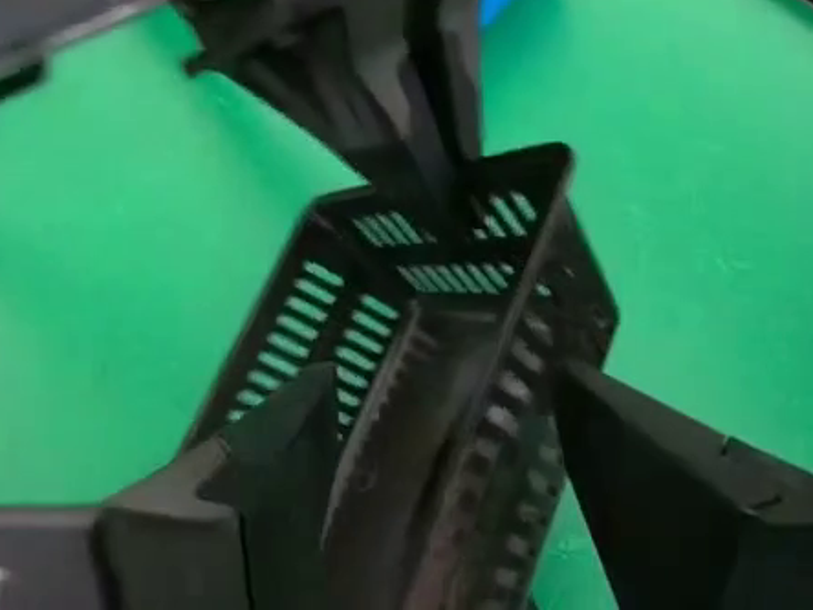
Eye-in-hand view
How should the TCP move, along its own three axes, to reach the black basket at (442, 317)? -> 0.8 cm right, 3.0 cm down, 9.9 cm forward.
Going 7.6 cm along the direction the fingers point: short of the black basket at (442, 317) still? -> Yes.
